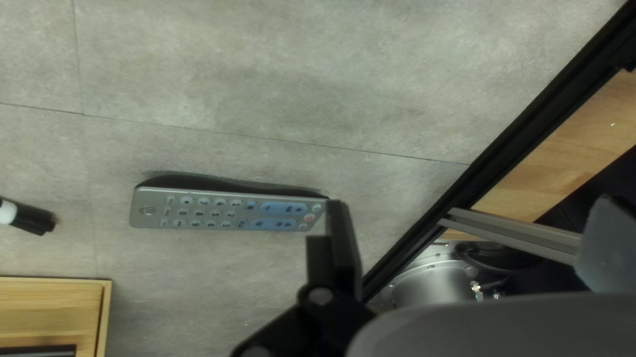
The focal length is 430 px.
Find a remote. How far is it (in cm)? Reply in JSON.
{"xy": [180, 201], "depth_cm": 30.3}
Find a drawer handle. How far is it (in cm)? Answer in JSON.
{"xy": [41, 354], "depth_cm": 34.7}
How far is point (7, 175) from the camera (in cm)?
29.2
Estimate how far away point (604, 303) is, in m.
0.09
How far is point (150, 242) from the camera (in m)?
0.39
